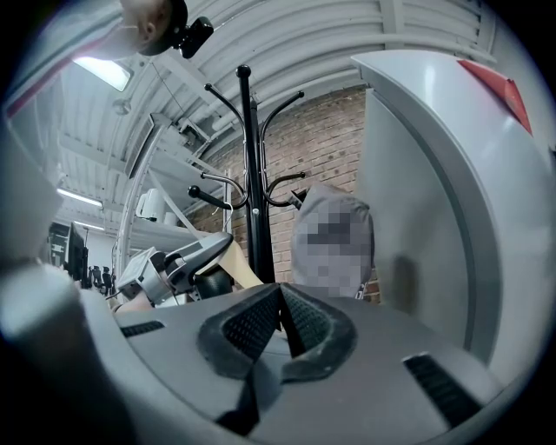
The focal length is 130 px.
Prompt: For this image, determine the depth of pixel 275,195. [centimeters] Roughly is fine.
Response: 89 cm.

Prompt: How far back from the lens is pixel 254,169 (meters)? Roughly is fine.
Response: 0.27 m.

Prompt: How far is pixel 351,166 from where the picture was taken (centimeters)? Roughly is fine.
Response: 70 cm.

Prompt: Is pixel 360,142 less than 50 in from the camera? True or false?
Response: True.

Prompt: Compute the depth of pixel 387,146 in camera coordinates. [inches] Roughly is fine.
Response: 7 in.

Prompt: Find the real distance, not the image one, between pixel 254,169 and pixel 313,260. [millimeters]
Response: 219 mm.

